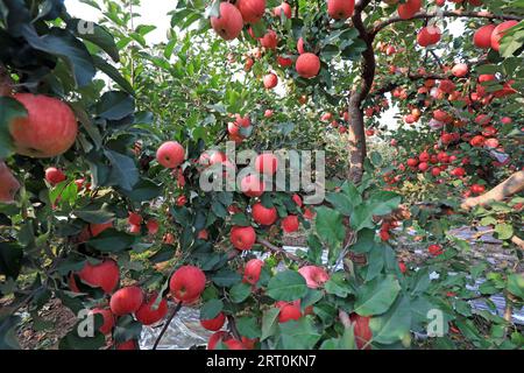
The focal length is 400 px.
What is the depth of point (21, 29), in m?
0.431
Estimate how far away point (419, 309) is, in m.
0.512
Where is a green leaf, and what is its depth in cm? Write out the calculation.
Pixel: (64, 51)
Opposite edges: (26, 27), (94, 74)
Span in pixels = sqrt((94 - 26)^2 + (74 - 27)^2) = 83 px
True span: about 9.6 cm
Distance from the camera = focal length * true span / span in pixels = 400 * 9.6 / 83 = 46.3 cm
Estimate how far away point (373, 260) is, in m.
0.555
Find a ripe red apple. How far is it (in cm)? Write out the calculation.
Pixel: (43, 127)
Opposite edges: (14, 119), (76, 136)
Span in pixels = sqrt((76 - 14)^2 + (136 - 119)^2) = 64 px
True span: about 7.5 cm
Distance from the camera = focal length * true span / span in pixels = 400 * 7.5 / 64 = 46.9 cm
